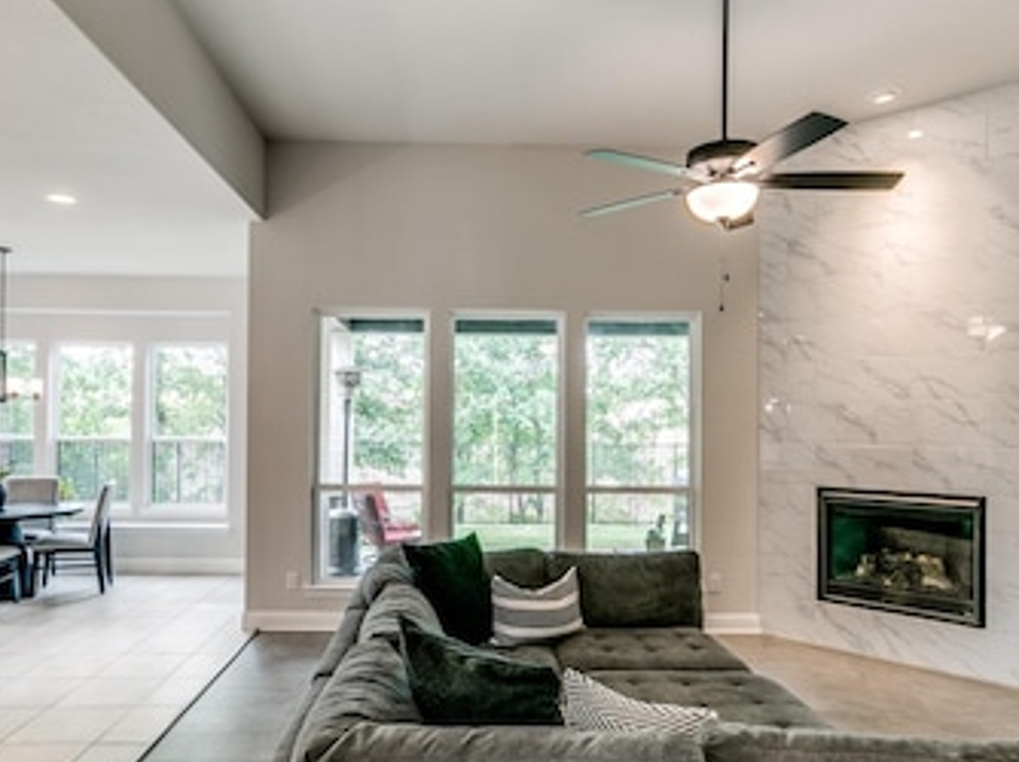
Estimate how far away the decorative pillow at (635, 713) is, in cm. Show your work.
Edges: (561, 675), (718, 722)
Real size ≈ 38.9 cm
Apparent size = √((718 - 561)² + (722 - 675)²) = 164 px
Focal length ≈ 780 px
Depth = focal length · real size / apparent size = 780 · 38.9 / 164 = 185.0 cm
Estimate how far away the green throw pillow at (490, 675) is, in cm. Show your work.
Edges: (403, 668), (562, 715)
Real size ≈ 40.3 cm
Apparent size = √((562 - 403)² + (715 - 668)²) = 166 px
Depth = focal length · real size / apparent size = 780 · 40.3 / 166 = 189.4 cm
